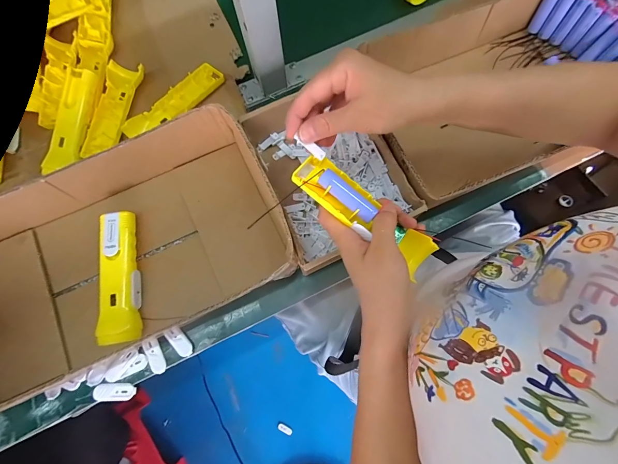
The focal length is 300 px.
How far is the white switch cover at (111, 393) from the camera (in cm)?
38.2
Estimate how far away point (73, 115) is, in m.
0.417
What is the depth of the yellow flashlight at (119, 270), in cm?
38.4
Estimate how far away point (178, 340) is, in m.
0.389
